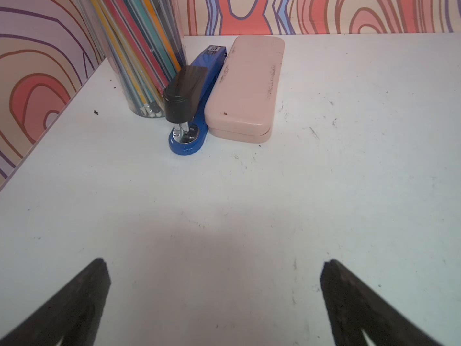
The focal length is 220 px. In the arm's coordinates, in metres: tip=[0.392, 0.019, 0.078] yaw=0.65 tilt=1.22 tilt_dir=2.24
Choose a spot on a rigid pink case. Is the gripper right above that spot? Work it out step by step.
Rigid pink case: at (247, 92)
Spot straight below the gripper: (217, 302)
Gap right in the picture ≈ 0.036 m
Gap up in the picture ≈ 0.166 m
Picture right, in the arm's axes = (cos(yaw), sin(yaw)) = (cos(0.65), sin(0.65)) = (0.796, 0.605)
Picture up, in the arm's axes = (-sin(yaw), cos(yaw)) = (-0.605, 0.796)
Move = gap right × picture right + gap up × picture up = 0.036 × (0.796, 0.605) + 0.166 × (-0.605, 0.796) = (-0.072, 0.154) m
New position = tip + move = (0.392, 0.019) + (-0.072, 0.154) = (0.320, 0.173) m
Length of the move = √((-0.072)² + 0.154²) = 0.170 m
Lined up (within 0.02 m)? 0.170 ≥ 0.02, so no
